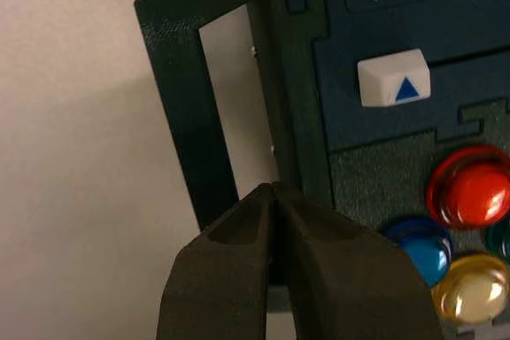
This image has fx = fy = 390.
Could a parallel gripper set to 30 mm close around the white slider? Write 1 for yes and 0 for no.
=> 1
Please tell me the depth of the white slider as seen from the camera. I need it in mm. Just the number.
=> 107
